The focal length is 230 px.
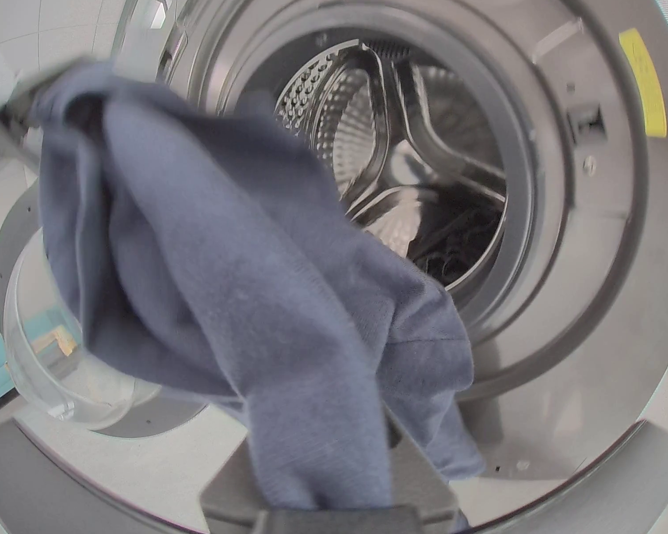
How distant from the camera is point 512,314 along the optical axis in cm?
14.2

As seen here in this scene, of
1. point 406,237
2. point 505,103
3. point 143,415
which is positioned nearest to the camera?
point 505,103

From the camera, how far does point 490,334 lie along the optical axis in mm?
158

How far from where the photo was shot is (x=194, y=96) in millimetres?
204

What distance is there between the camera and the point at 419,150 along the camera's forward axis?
0.36 m

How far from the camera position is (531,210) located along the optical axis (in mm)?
107

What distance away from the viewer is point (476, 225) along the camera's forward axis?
28.4cm

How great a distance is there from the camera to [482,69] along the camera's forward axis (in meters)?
0.08

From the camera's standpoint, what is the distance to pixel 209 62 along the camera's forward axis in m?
0.17

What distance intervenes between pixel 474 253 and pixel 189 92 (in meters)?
0.41

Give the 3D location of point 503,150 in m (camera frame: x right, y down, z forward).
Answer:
(0.096, -0.062, 0.100)

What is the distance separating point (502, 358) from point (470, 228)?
0.621ft

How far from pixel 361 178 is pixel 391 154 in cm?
8.6

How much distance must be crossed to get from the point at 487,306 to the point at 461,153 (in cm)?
30.3

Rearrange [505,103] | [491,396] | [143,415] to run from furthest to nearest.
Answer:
[143,415], [491,396], [505,103]

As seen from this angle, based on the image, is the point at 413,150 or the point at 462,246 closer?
the point at 462,246

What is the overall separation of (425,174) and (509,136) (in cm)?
31.2

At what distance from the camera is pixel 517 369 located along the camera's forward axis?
6.10 inches

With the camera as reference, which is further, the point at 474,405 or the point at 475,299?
the point at 474,405

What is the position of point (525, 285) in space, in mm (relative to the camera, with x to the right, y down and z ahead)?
(128, 15, 128)

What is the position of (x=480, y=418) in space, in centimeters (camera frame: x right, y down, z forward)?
(15.5, 16.4, 19.8)

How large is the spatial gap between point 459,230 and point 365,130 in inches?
10.51

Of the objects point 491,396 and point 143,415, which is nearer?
point 491,396
